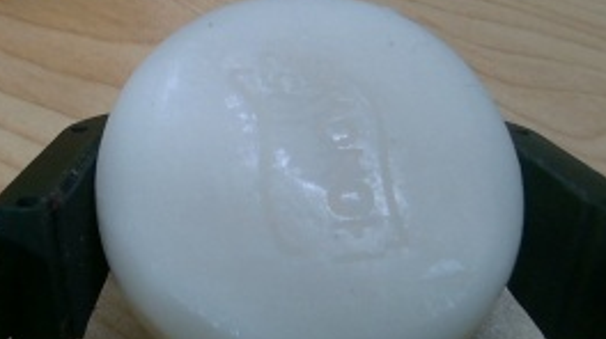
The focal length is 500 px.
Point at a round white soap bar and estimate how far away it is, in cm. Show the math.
Position in the image: (311, 191)
Opposite edges: (97, 198), (519, 198)
Apparent size = 519 - 97 = 422 px
Physical size ≈ 6.3 cm
Distance from the camera = focal length · physical size / apparent size = 500 · 6.3 / 422 = 7.5 cm
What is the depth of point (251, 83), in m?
0.076
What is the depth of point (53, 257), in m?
0.068
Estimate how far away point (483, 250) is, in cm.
6.8
